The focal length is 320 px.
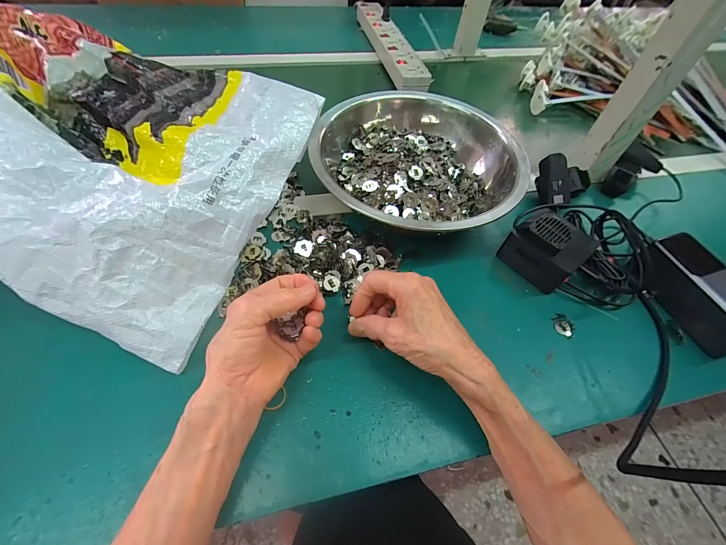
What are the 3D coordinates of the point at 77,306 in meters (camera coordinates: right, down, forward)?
(-0.252, 0.030, 0.283)

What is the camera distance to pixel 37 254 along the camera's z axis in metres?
0.272

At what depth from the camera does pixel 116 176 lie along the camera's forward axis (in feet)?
0.929

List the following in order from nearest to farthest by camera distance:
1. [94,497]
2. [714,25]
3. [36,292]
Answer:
[94,497], [36,292], [714,25]

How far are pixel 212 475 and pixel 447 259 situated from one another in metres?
0.314

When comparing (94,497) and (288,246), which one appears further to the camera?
(288,246)

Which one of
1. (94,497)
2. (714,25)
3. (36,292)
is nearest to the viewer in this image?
(94,497)

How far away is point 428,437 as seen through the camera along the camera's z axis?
0.277 meters

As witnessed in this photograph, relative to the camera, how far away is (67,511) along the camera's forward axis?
0.769 feet

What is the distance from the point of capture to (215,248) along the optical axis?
0.971 feet

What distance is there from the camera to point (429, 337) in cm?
24.5

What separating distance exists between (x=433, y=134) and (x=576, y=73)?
424mm

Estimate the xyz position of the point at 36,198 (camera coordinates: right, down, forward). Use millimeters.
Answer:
(-281, -64, 276)

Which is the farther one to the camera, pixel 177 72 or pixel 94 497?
pixel 177 72

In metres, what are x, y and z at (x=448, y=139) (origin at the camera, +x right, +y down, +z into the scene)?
(0.128, -0.199, 0.481)

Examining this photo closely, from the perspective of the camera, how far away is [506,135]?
42.0 cm

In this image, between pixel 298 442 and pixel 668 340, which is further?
pixel 668 340

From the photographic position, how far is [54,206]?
0.893 feet

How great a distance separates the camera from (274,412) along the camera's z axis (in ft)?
0.919

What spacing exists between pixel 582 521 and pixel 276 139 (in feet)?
1.313

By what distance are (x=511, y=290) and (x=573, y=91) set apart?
0.556 meters

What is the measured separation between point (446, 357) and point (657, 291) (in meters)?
0.308

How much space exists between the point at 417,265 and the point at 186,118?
0.949 ft
